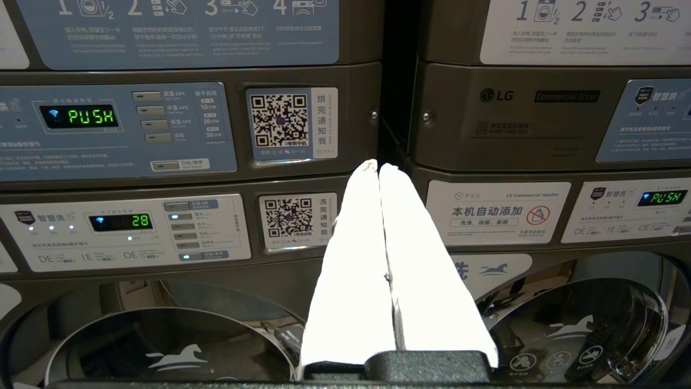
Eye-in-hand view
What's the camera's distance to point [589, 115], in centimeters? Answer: 42.2
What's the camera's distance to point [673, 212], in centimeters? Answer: 51.9
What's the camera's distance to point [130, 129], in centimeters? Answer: 38.2
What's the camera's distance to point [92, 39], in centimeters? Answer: 33.6
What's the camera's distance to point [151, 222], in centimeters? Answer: 44.7
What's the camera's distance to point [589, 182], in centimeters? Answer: 47.5
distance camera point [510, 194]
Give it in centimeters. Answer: 47.6
